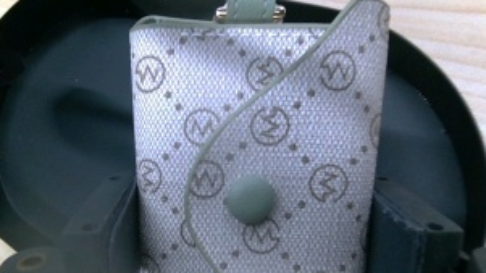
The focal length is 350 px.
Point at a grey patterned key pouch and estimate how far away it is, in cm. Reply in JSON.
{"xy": [259, 178], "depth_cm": 7.6}
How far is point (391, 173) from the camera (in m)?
0.134
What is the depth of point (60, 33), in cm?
24.3
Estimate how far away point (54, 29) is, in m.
0.244
